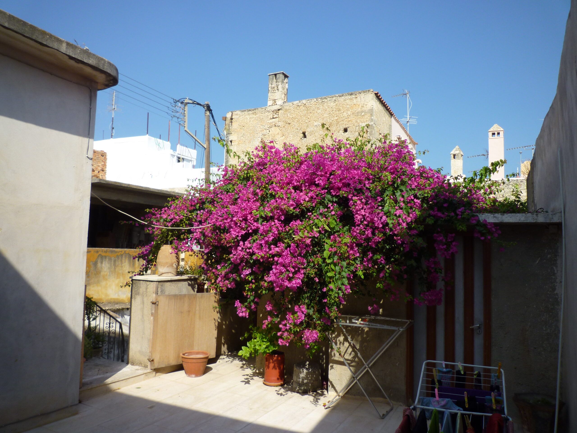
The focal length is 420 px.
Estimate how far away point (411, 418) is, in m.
2.315
